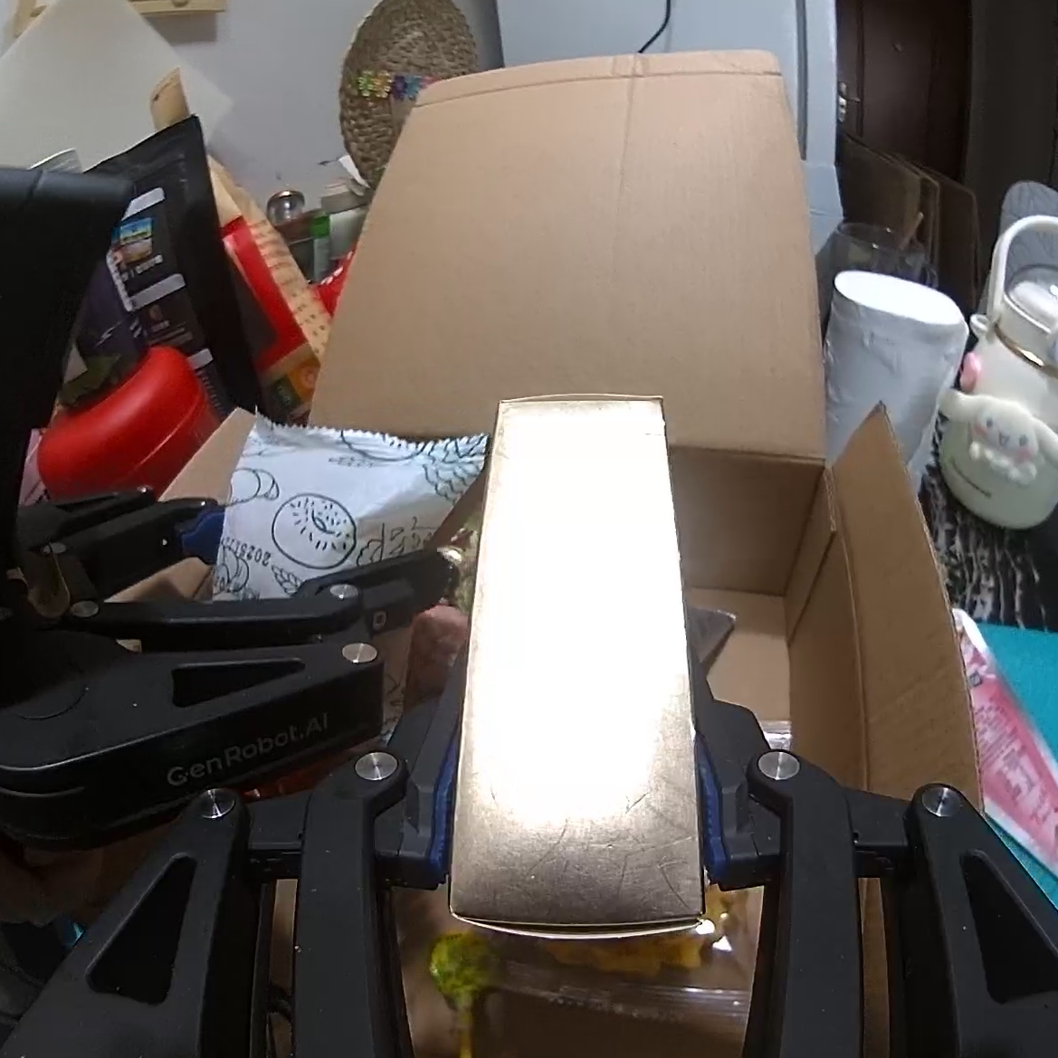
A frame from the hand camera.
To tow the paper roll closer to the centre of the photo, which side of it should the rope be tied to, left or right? left
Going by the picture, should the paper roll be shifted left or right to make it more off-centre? right
